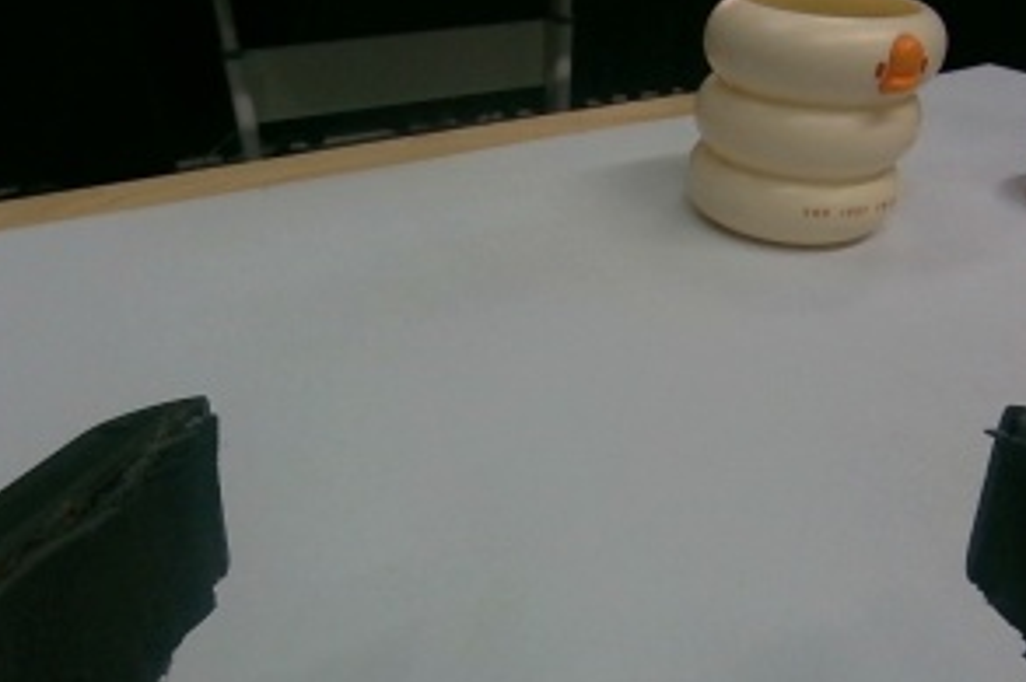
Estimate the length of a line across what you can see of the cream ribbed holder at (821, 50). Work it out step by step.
Physical size: about 9.8 cm
Opposite edges: (697, 101), (919, 126)
Apparent size = sqrt((919 - 697)^2 + (126 - 101)^2) = 223 px
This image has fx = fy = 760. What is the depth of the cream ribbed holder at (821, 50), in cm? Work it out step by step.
Depth = focal length * physical size / apparent size = 760 * 9.8 / 223 = 33.4 cm
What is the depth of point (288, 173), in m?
0.471
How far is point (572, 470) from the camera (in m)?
0.238
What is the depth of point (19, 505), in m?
0.065
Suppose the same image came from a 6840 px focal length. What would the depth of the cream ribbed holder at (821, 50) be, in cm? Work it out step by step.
Depth = focal length * physical size / apparent size = 6840 * 9.8 / 223 = 300.6 cm
